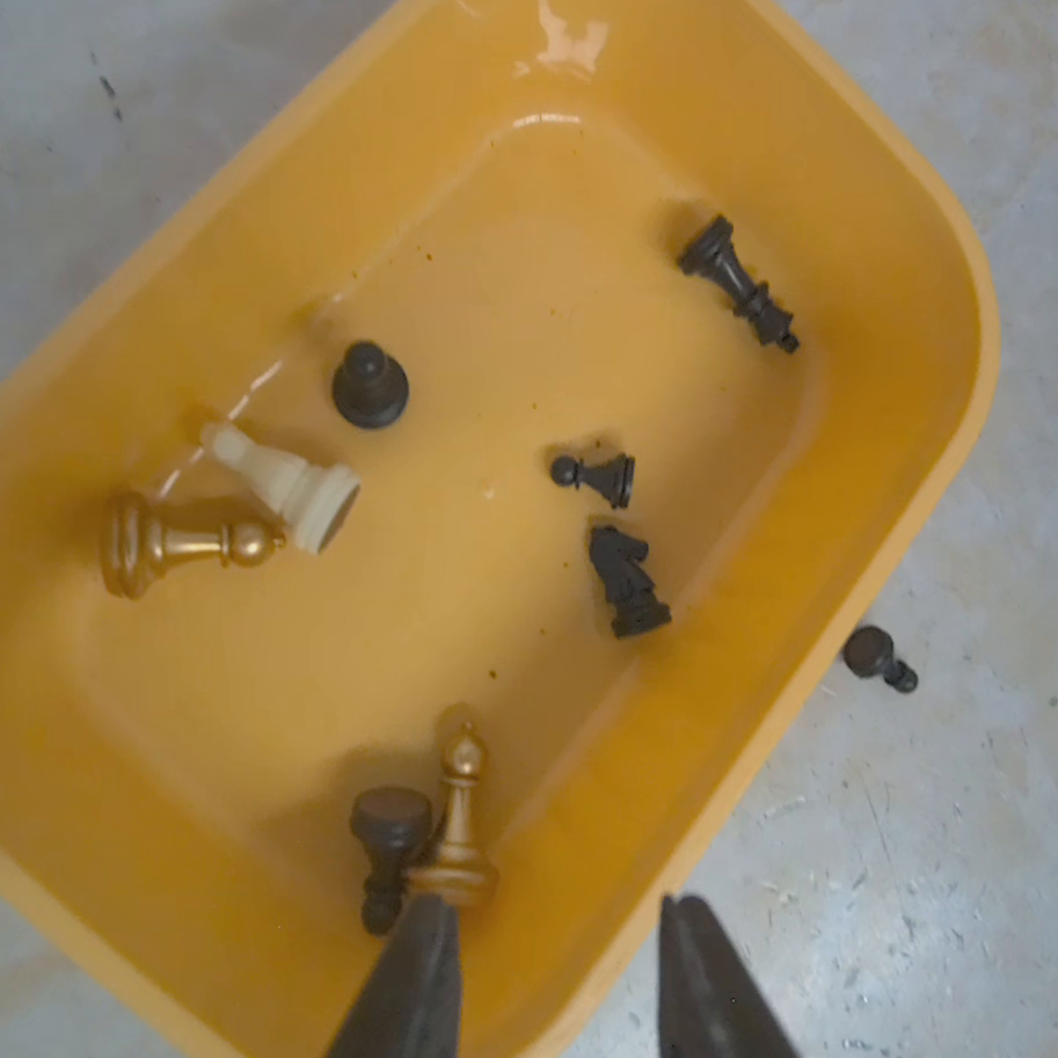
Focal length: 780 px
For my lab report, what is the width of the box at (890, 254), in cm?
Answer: Roughly 16.4 cm.
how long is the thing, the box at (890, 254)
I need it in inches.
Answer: Maybe 9.6 in.
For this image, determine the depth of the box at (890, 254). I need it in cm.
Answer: It's about 21.0 cm away.
